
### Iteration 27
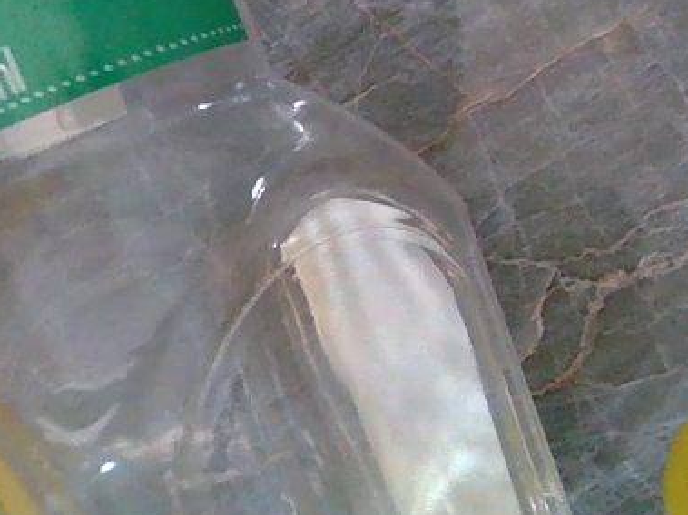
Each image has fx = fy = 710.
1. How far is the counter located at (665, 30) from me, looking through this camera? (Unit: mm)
Approx. 110 mm

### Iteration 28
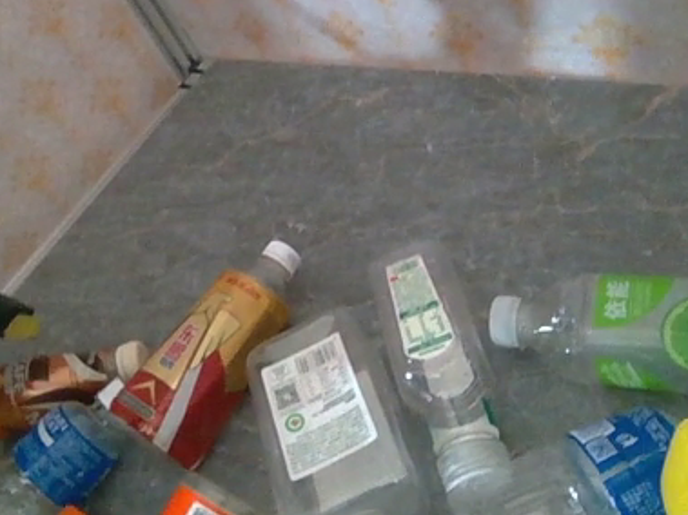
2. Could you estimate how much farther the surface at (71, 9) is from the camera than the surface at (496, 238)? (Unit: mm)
Approx. 266 mm
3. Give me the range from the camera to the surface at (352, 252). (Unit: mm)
Approx. 599 mm

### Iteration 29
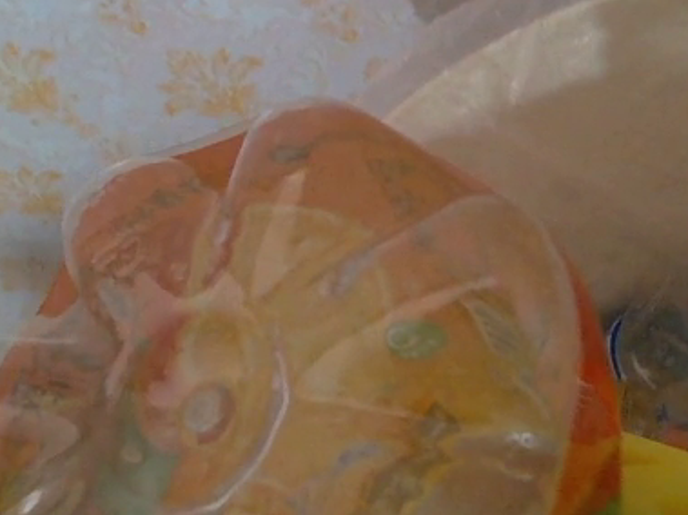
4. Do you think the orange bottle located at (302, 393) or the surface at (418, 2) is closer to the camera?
The orange bottle located at (302, 393)
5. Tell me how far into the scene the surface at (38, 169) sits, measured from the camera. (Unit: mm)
Approx. 381 mm
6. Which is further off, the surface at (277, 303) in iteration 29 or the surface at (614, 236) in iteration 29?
The surface at (614, 236) in iteration 29
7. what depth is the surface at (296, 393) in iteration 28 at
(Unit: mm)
Approx. 472 mm
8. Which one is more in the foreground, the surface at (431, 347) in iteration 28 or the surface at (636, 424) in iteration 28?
The surface at (636, 424) in iteration 28
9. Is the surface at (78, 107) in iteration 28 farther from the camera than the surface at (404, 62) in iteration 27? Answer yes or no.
Yes
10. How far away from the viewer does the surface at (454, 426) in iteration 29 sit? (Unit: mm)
Approx. 73 mm
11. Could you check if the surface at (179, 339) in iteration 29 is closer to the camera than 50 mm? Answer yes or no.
No
